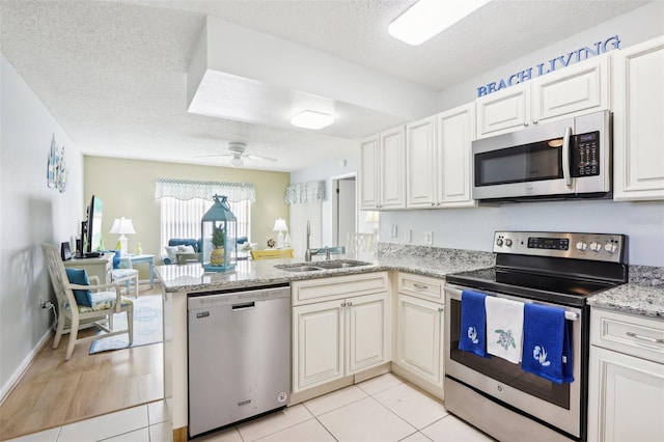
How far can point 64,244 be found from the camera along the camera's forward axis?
3496mm

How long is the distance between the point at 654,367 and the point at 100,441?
2.72 m

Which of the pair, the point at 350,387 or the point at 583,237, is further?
the point at 350,387

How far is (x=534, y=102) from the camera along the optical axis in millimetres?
1942

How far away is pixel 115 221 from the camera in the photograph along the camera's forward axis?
5.69 meters

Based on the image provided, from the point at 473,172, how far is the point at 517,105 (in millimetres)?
489

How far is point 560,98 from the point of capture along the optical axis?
6.02 feet

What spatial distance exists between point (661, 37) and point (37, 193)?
4.66m

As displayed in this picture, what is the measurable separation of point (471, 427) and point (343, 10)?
255cm

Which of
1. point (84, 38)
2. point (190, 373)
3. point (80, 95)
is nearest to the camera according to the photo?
point (190, 373)

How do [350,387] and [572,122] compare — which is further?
[350,387]

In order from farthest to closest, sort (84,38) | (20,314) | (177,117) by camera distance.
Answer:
(177,117) > (20,314) > (84,38)

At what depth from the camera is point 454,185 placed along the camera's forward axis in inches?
94.1

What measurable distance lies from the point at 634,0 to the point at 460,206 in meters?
1.47

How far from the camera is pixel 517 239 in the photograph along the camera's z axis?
224cm

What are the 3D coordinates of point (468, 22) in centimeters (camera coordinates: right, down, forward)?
(85, -123, 197)

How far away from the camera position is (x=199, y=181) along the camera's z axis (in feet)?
22.5

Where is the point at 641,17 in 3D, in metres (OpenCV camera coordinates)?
(1.76, -1.16, 1.81)

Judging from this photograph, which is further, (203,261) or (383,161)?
(383,161)

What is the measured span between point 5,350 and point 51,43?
2186mm

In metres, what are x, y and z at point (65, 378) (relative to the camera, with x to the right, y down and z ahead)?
(-2.09, 1.24, 2.50)

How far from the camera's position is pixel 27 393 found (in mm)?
2268

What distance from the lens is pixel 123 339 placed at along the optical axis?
332cm
